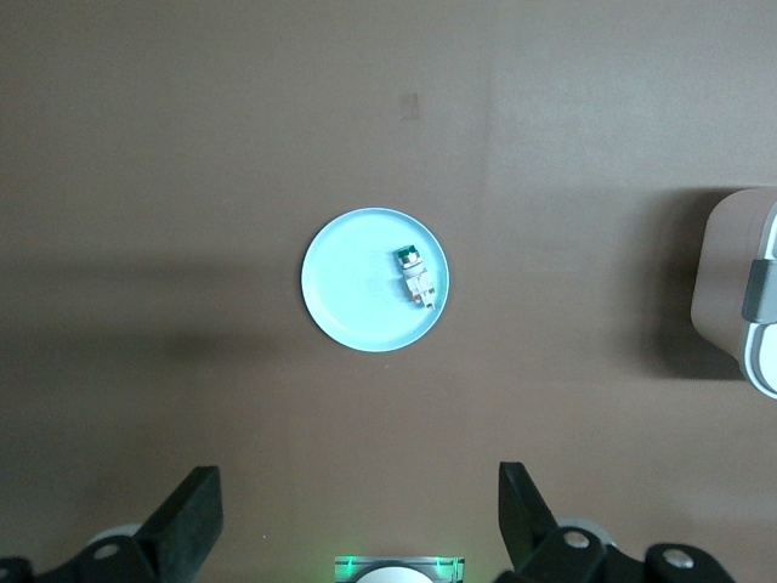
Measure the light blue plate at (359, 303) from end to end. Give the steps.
Real size ≈ 18.5 cm
Endpoints: (324, 228), (427, 331)
Size in pixels = √((427 - 324)² + (331 - 228)²) = 146 px
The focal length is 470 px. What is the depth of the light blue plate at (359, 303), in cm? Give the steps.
Distance from the camera = focal length × real size / size in pixels = 470 × 18.5 / 146 = 59.6 cm
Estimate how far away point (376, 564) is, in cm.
71.2
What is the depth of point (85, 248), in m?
0.593
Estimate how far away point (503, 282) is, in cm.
60.9
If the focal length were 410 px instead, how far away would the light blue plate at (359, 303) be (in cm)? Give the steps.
Distance from the camera = focal length × real size / size in pixels = 410 × 18.5 / 146 = 52.0 cm
